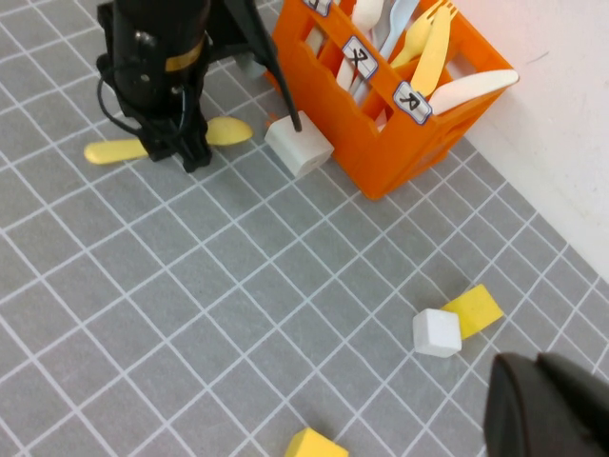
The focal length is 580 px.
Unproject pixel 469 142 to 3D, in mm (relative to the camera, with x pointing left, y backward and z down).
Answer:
(-195, -675, -115)

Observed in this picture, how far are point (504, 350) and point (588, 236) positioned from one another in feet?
0.600

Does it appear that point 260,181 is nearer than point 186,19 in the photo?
No

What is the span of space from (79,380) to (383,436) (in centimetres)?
23.8

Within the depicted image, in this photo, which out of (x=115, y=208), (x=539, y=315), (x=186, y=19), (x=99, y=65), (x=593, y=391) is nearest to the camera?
(x=593, y=391)

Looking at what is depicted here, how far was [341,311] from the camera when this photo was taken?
0.508 m

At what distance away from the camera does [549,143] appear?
24.32 inches

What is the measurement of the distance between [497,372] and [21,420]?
0.363m

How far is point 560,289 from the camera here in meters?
0.618

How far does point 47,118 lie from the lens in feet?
1.615

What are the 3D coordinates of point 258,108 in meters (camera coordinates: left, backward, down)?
(0.044, -0.582, -0.134)

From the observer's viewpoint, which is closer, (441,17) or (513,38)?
(441,17)

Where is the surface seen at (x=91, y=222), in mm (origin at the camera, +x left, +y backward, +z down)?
(168, -464, -15)

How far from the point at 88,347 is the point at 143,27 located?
0.225 meters

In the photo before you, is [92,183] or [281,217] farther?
[281,217]

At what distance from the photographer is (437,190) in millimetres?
620

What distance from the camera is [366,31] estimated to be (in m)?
0.514

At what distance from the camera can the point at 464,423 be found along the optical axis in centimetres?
50.2

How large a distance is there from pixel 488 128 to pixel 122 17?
0.444 meters

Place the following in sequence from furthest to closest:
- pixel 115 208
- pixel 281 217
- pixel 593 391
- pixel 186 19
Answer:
pixel 281 217 → pixel 115 208 → pixel 186 19 → pixel 593 391

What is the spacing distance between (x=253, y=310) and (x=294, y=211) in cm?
11.1

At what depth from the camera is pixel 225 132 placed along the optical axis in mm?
535

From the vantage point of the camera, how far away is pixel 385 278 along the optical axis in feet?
1.780
